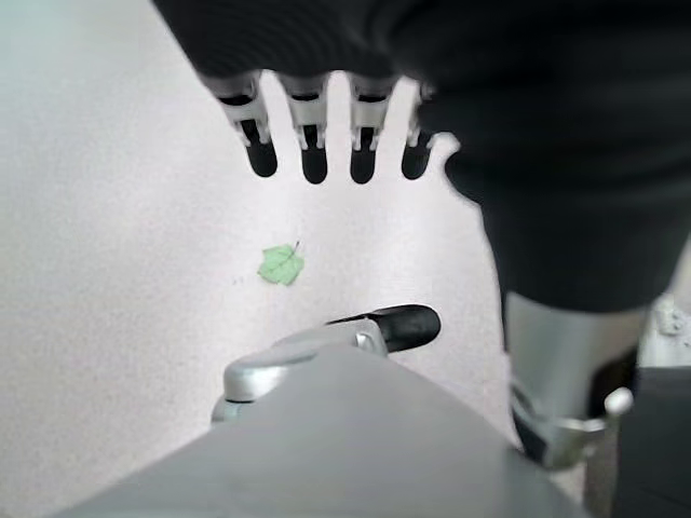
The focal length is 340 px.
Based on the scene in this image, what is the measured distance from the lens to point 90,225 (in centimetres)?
59.4

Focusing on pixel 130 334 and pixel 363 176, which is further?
pixel 130 334

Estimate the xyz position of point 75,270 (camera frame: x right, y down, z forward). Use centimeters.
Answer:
(-46.3, -1.3, 57.1)

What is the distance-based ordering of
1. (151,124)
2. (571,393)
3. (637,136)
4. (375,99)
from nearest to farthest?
(637,136)
(571,393)
(375,99)
(151,124)

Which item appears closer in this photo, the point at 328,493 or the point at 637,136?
the point at 637,136

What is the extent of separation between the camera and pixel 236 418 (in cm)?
16.5

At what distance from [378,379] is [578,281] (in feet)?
0.426

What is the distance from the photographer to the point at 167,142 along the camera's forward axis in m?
0.641

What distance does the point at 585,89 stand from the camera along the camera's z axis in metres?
0.046

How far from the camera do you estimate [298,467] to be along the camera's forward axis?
0.383 feet

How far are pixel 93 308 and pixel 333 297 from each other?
38.6 centimetres

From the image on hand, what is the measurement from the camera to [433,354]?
53.0cm

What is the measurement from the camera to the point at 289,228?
1.933 feet

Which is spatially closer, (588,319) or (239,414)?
(588,319)

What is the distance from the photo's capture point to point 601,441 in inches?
18.77

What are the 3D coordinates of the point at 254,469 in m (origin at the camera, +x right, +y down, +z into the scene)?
(-0.033, 0.065, 0.116)

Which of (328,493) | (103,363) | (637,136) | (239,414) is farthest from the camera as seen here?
(103,363)

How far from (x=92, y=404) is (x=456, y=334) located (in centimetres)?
56.2

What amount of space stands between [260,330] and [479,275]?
369mm

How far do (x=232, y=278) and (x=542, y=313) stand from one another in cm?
54.8

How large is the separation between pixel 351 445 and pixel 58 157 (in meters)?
0.804

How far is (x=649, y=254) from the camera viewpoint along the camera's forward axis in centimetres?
5.6

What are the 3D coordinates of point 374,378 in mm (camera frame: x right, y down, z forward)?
(12, 53, 179)
